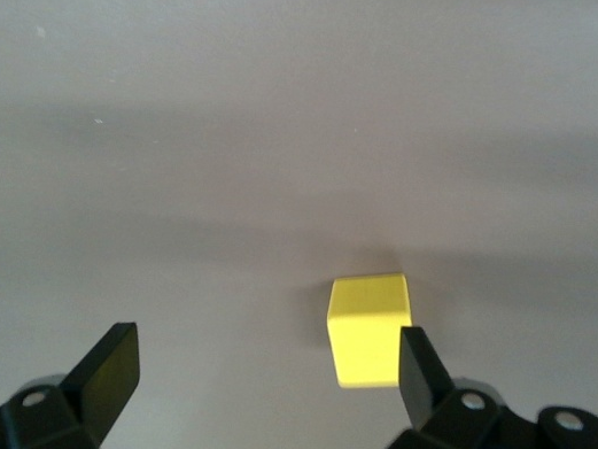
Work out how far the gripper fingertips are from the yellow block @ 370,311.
119 millimeters.

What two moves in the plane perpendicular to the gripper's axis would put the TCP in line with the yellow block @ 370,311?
Right: 53 millimeters, down: 35 millimeters.

